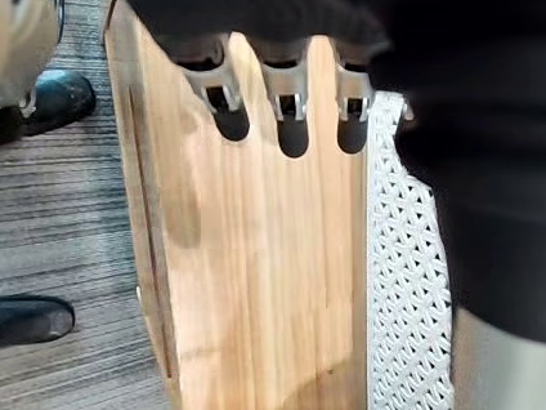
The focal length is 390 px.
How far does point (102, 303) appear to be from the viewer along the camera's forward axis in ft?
2.237

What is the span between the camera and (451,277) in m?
0.063

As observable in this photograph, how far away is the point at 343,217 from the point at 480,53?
0.250 meters

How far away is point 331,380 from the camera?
0.328m

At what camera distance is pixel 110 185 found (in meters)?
0.644

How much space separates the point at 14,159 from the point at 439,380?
0.605m

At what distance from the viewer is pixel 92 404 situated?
0.712 m

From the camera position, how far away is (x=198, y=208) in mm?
252

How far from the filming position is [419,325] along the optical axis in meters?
0.261

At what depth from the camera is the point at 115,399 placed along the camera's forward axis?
72.4 cm

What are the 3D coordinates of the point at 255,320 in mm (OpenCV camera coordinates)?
(-11, 84, 287)

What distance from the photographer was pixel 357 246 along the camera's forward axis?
308 mm

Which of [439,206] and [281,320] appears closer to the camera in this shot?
[439,206]

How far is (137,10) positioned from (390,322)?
27.2cm

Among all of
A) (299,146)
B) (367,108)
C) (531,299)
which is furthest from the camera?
(299,146)

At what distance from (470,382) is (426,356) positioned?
0.221m

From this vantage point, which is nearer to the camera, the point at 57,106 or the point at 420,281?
the point at 420,281

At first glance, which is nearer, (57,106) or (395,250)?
(395,250)

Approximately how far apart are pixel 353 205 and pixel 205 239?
0.114 meters

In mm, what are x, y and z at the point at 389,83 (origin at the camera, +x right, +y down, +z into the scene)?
(20, -21, 64)

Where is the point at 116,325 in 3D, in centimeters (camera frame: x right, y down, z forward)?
(-25.4, 20.1, 69.8)

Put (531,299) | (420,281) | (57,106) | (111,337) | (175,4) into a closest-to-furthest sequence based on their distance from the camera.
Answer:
(531,299), (175,4), (420,281), (57,106), (111,337)

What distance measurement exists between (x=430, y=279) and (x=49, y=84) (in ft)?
1.823
